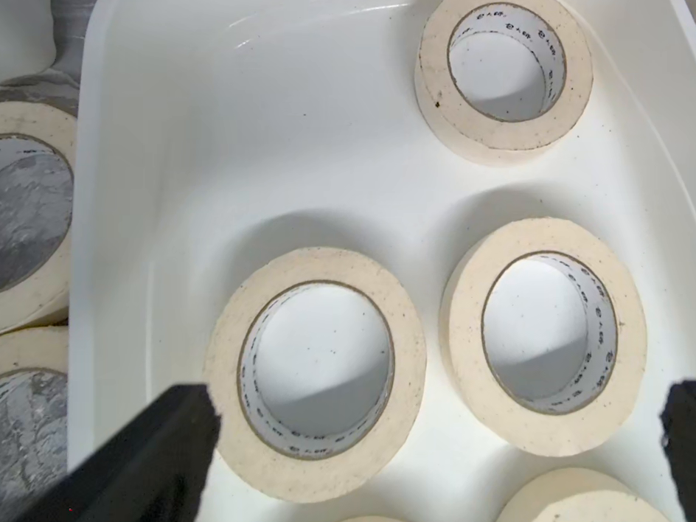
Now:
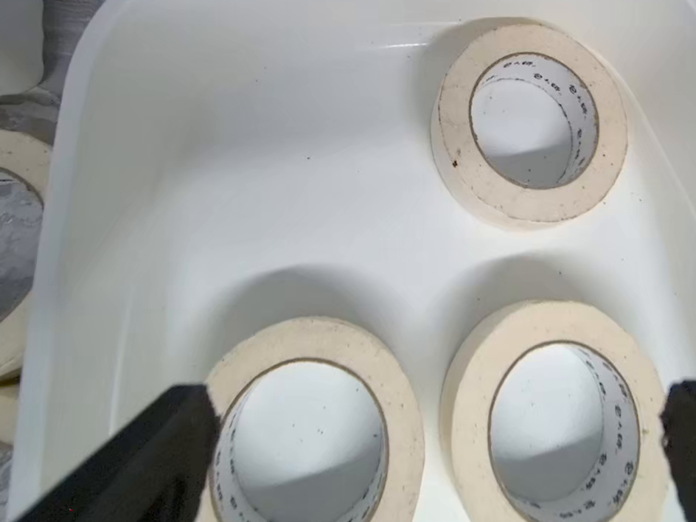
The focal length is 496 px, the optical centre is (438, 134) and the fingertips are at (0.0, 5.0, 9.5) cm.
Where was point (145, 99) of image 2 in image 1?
[153, 66]
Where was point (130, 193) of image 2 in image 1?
[147, 148]
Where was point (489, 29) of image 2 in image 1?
out of view
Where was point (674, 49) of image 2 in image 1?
out of view
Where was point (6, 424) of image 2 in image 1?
[54, 357]
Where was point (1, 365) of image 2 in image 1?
[44, 304]
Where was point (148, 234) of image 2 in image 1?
[165, 188]
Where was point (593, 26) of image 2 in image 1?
out of view
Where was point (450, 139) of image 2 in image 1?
[431, 83]
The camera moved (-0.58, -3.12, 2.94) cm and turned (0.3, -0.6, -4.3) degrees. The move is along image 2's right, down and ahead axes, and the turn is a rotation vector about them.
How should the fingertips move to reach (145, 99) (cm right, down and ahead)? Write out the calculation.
In image 1: (153, 66)
Lens distortion: small
With the camera's turn undone = (153, 66) rotated by (-0.3, 0.6, 4.3) degrees = (166, 48)
Shift in y = 48 - 99 = -51 px
Pixels from centre = 48 - 134 = -86 px
Depth = (focal length * move down - pixels from centre * move ahead) / shift = (496 * (-3.12) - (-86) * 2.94) / (-51) = (-1547.52 - (-252.84)) / (-51) = -1294.68 / (-51) = 25.4 cm
Right of the camera ~ -15.0 cm
Down from the camera ~ -1.6 cm
Offset = (right, down, depth) - fingertips = (-15.0, -1.6, 25.4) - (0.0, 5.0, 9.5) = (-15.0, -6.6, 15.9) cm
Between the fingers? no
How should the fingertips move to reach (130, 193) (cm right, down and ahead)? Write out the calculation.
In image 1: (147, 148)
Lens distortion: small
With the camera's turn undone = (147, 148) rotated by (-0.3, 0.6, 4.3) degrees = (154, 129)
Shift in y = 129 - 193 = -64 px
Pixels from centre = 129 - 134 = -5 px
Depth = (focal length * move down - pixels from centre * move ahead) / shift = (496 * (-3.12) - (-5) * 2.94) / (-64) = (-1547.52 - (-14.7)) / (-64) = -1532.82 / (-64) = 24.0 cm
Right of the camera ~ -14.8 cm
Down from the camera ~ 2.7 cm
Offset = (right, down, depth) - fingertips = (-14.8, 2.7, 24.0) - (0.0, 5.0, 9.5) = (-14.8, -2.3, 14.5) cm
Between the fingers? no
